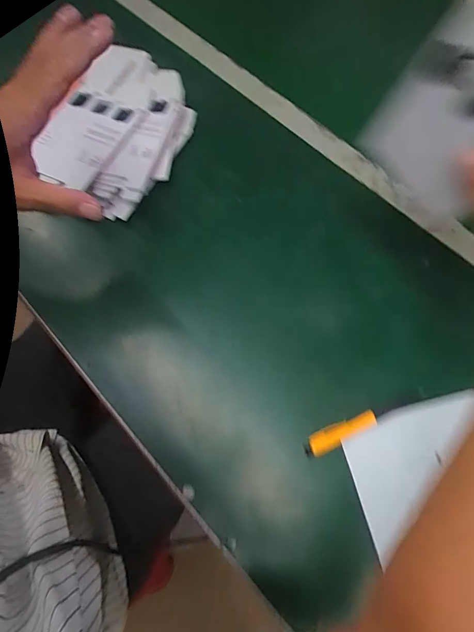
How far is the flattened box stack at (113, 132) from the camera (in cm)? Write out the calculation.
Edge pixels: (145, 51), (59, 185)
True size ~ 20.2 cm
Size in the image = sqrt((145 - 59)**2 + (185 - 51)**2) = 159 px
Focal length ~ 360 px
Distance = focal length * true size / size in the image = 360 * 20.2 / 159 = 45.7 cm
